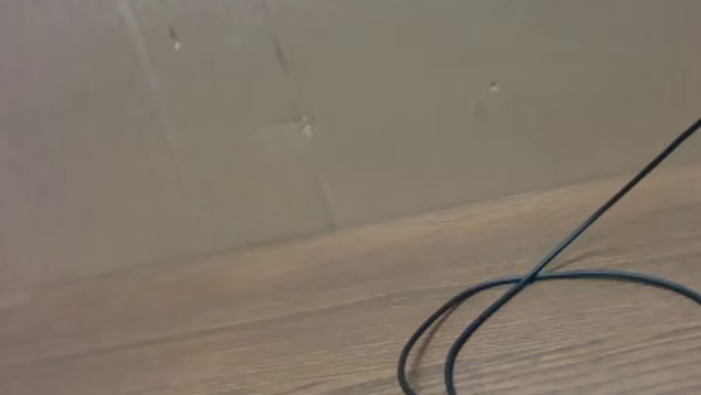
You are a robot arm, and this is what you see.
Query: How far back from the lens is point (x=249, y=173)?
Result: Around 661 mm
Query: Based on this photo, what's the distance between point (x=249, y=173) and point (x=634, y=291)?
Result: Around 407 mm
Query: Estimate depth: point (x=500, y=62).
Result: Around 573 mm
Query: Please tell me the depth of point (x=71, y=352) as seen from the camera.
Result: Around 576 mm
